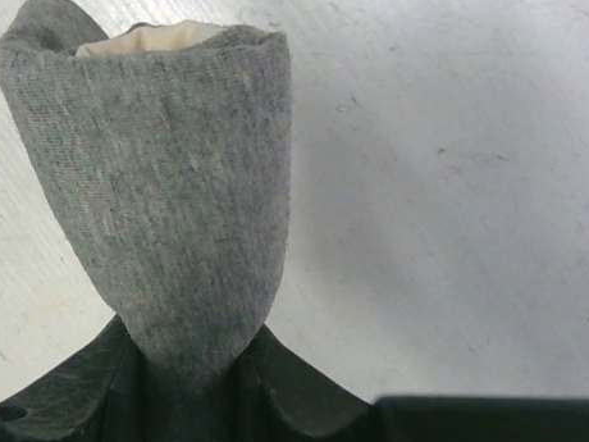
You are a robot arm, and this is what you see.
What depth would a depth sensor at the camera report for the spot at pixel (21, 331)? [inches] Round it.
Roughly 10 in.
Camera distance of the spot at pixel (193, 292)? [inches] Round it.
Roughly 4 in.
What's the distance from my viewpoint to the spot at pixel (141, 40)? [inches] Round it.
Roughly 4 in.
camera to the spot at pixel (165, 296) distance pls
[inches] Round it.
Roughly 4 in.
